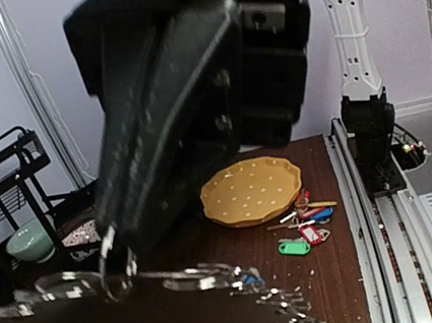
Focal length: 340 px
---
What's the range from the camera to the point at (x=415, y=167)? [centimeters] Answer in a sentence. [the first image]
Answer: I'd say 54.3 cm.
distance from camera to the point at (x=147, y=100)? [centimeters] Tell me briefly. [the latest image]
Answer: Looks like 9.6 cm.
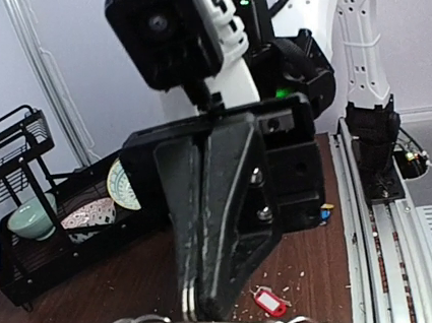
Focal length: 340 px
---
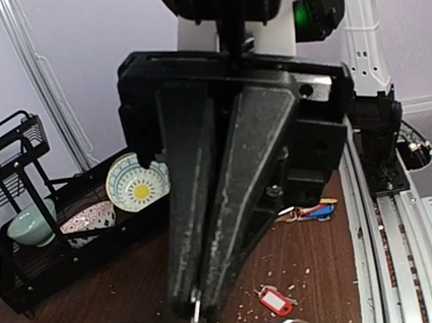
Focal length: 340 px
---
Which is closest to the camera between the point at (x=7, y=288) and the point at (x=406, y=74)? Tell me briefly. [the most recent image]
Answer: Should be the point at (x=7, y=288).
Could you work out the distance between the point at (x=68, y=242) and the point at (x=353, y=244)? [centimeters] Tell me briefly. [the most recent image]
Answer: 43.1 cm or so.
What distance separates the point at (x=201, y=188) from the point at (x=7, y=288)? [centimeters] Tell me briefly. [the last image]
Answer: Just about 57.6 cm.
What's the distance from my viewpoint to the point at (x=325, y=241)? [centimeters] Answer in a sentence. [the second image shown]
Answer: The point at (x=325, y=241) sits about 49.0 cm away.
